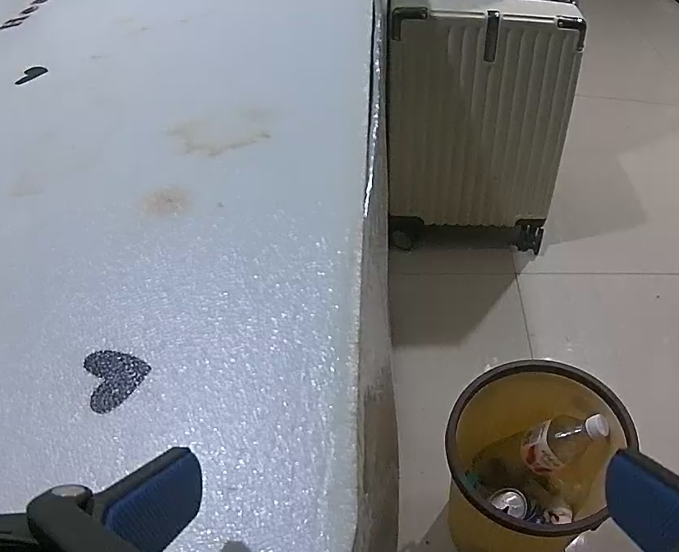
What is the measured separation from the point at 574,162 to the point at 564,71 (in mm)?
581

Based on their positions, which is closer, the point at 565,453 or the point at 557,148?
the point at 565,453

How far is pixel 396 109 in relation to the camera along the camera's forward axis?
1.088 m

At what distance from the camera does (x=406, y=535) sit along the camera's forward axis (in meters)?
0.888

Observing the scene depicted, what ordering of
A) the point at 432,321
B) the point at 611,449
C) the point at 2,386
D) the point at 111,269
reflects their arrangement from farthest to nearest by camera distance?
1. the point at 432,321
2. the point at 611,449
3. the point at 111,269
4. the point at 2,386

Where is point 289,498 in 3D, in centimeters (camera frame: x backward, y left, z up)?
(-16.8, 1.5, -6.3)

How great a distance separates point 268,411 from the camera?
19.0 centimetres

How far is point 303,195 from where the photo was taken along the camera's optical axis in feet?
0.872

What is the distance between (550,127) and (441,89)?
225 mm

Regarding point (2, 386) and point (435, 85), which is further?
point (435, 85)

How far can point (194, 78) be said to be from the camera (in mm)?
359

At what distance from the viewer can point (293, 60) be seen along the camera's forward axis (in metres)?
0.365

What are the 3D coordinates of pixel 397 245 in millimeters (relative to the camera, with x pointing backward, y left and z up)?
(-1314, -125, 66)

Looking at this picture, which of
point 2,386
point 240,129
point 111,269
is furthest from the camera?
point 240,129

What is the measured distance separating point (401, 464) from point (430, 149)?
583mm

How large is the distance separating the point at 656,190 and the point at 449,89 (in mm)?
747

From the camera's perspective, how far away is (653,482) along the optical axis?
10.7 cm

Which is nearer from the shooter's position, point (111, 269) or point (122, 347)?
point (122, 347)

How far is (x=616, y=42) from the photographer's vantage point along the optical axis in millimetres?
2090

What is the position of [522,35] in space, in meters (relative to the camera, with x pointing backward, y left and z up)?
(-0.957, -0.302, 0.414)

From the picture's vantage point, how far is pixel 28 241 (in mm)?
261

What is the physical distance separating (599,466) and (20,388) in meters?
0.781

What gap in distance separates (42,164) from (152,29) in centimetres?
17.9
